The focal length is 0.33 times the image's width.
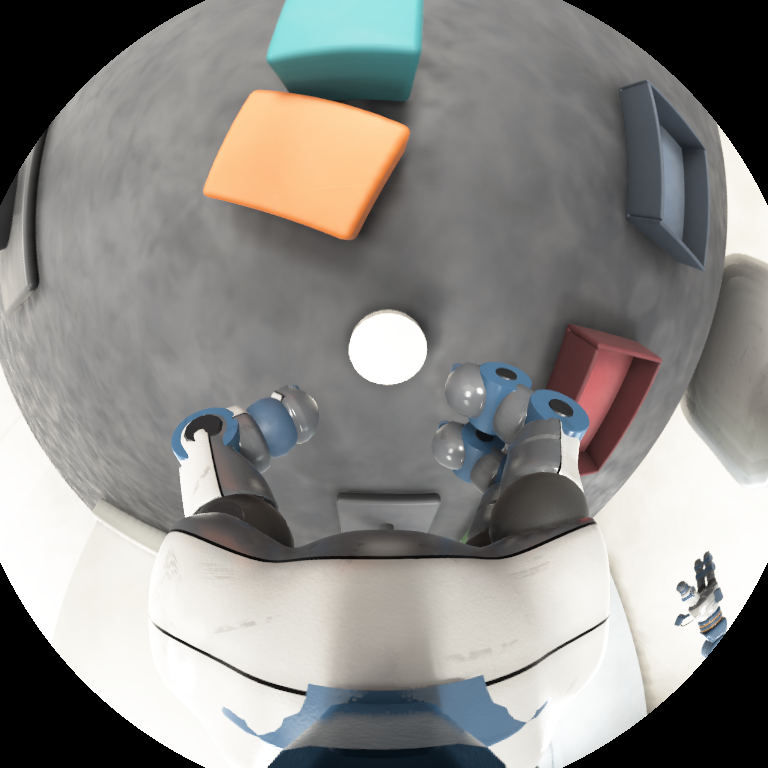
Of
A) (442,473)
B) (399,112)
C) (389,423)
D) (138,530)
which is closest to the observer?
(399,112)

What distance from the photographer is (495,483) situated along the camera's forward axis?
0.290ft

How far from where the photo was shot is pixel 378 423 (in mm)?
181

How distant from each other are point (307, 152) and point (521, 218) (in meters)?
0.12

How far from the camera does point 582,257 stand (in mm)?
116

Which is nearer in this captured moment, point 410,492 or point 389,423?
point 389,423

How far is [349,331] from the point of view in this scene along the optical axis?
144mm

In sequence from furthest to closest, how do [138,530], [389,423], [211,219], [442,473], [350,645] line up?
1. [138,530]
2. [442,473]
3. [389,423]
4. [211,219]
5. [350,645]

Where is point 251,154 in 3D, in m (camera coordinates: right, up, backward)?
(-0.056, 0.098, -0.066)

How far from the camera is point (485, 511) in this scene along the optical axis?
2.95 inches

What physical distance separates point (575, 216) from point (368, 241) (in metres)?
0.13

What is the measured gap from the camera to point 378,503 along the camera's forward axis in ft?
0.71

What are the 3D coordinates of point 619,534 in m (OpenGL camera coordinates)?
(2.448, -1.564, -1.496)

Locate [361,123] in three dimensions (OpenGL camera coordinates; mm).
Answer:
(-9, 104, -64)

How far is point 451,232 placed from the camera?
115mm

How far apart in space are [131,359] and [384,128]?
249mm

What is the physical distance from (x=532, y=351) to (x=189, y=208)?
0.788ft

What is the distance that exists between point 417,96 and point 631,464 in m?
0.50

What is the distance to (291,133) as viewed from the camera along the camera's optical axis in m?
0.06

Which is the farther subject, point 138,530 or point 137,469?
point 138,530

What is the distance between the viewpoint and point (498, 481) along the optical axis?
86 millimetres

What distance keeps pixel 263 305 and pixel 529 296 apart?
0.525 ft
